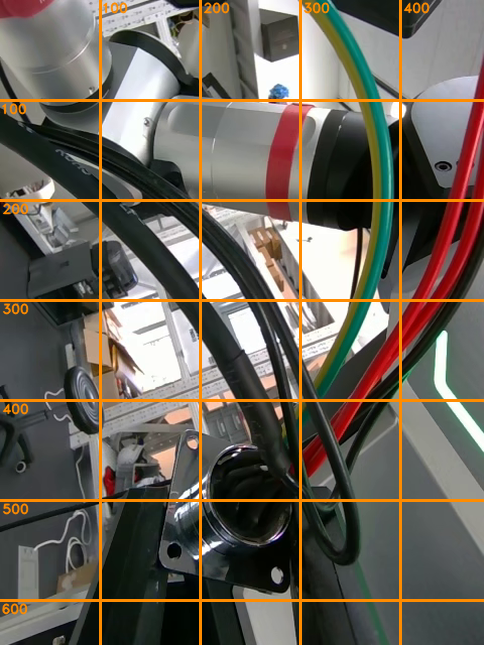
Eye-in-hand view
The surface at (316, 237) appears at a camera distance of three thousand seventy-eight millimetres.
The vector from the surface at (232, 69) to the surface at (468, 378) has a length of two thousand nine hundred six millimetres.
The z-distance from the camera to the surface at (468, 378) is one hundred thirty-eight millimetres.
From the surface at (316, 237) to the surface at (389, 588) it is three thousand eighty-seven millimetres.
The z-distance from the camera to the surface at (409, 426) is one hundred forty-two millimetres.
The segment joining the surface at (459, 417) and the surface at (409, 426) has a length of seventeen millimetres.
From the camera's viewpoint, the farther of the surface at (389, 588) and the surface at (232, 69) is the surface at (232, 69).
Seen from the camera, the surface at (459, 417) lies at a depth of one hundred thirty-four millimetres.
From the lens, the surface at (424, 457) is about one hundred thirty-five millimetres away.
